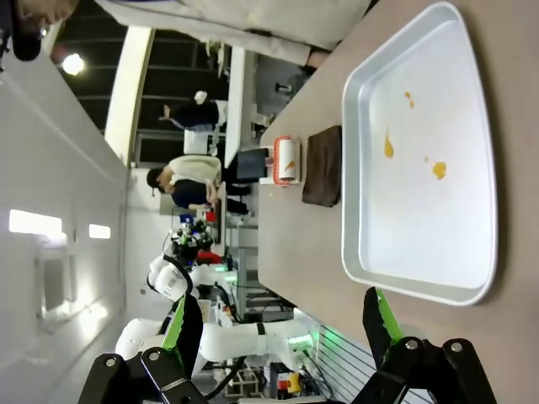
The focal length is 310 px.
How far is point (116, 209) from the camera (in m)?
5.04
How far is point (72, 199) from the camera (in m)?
3.15
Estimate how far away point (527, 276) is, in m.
0.20
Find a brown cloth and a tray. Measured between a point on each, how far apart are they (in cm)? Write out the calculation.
Brown cloth: pixel (324, 145), depth ≈ 64.1 cm
Tray: pixel (419, 214), depth ≈ 36.5 cm
Gap in the image plane ≈ 16.2 cm
Depth gap = 64.1 - 36.5 = 27.6 cm
Total distance = √(gap in the image plane² + depth gap²) = √(16.2² + 27.6²) = 32.0 cm
